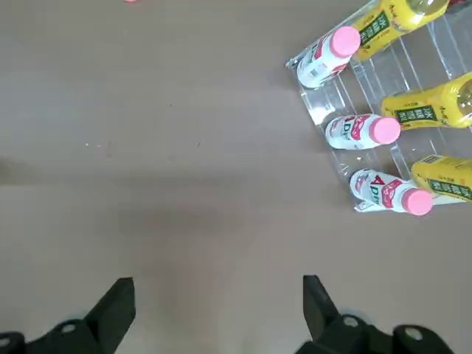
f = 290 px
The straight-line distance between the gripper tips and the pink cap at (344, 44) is fifteen inches.
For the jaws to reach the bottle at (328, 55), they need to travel six inches to the right, eight inches up and twelve inches forward.
